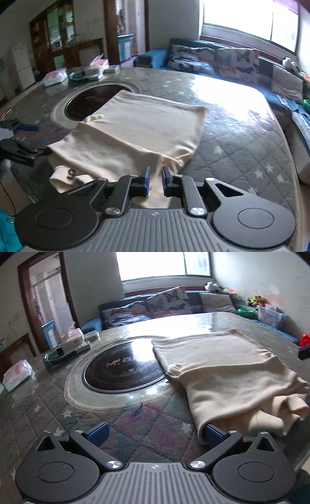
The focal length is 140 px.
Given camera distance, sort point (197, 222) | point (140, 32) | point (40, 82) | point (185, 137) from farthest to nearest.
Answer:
point (140, 32) → point (40, 82) → point (185, 137) → point (197, 222)

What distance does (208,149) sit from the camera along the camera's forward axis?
0.282 meters

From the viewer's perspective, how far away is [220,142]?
296 millimetres

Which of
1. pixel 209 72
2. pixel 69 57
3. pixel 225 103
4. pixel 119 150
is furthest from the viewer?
pixel 69 57

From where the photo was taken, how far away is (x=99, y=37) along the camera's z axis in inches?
83.64

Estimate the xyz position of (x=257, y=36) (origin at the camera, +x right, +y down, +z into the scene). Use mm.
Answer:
(1911, -1833, 1690)

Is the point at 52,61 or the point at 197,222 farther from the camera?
the point at 52,61

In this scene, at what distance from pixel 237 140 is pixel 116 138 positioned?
27.4 cm

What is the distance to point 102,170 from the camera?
235 millimetres

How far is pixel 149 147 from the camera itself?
283mm

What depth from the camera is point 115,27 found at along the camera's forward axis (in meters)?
2.094

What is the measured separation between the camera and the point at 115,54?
2436 millimetres

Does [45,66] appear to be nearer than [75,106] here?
No

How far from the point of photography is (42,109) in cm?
42.8

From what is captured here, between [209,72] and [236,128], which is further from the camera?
[209,72]

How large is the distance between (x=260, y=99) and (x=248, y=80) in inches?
56.12

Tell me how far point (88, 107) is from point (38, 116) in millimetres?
210

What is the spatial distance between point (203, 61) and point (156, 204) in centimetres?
190.9

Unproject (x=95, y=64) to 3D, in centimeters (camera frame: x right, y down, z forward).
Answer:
(-28.9, -33.9, 59.7)

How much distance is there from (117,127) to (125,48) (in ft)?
11.487

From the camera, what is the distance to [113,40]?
7.273 ft

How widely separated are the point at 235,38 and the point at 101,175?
284.7cm

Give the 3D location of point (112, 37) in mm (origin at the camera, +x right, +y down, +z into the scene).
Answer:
(-803, -1802, 2156)
